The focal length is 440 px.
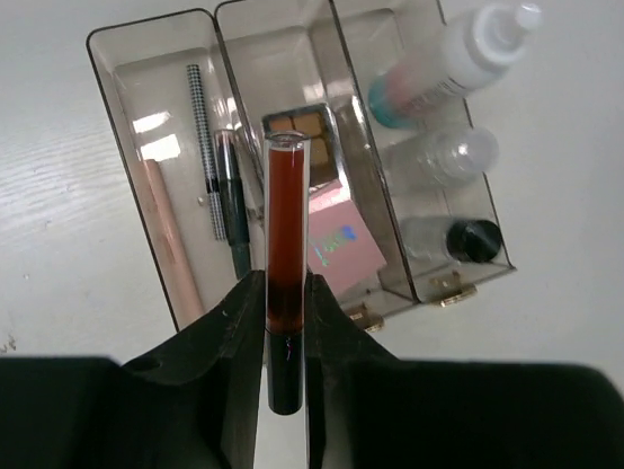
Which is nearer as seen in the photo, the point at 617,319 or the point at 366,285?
the point at 366,285

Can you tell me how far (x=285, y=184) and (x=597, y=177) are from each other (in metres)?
0.403

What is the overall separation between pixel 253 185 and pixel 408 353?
190mm

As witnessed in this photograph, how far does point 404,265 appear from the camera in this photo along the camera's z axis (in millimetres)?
306

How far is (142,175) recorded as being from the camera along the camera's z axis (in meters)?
0.319

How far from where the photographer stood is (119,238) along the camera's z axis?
0.317 meters

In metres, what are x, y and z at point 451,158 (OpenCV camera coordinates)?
(0.081, -0.045, 0.260)

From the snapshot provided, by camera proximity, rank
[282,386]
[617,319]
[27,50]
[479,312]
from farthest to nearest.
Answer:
[617,319] → [479,312] → [27,50] → [282,386]

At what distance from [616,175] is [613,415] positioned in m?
0.472

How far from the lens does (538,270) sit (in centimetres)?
40.0

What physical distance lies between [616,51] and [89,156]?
0.472 m

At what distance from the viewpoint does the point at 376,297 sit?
335mm

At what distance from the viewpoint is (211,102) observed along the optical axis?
0.330 metres

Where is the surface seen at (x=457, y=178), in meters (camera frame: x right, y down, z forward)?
(0.088, -0.034, 0.269)

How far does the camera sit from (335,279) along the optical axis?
1.037 feet

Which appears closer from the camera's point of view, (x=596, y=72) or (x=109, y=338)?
(x=109, y=338)

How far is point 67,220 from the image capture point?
308 mm

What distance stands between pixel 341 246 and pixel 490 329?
0.564ft

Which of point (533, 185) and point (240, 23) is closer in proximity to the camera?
point (240, 23)

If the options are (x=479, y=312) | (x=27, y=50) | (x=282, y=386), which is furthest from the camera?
(x=479, y=312)

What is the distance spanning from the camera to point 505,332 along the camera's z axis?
39.4 centimetres

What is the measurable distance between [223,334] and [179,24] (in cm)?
25.6

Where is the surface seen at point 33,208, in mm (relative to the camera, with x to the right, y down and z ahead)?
(-197, -19, 303)
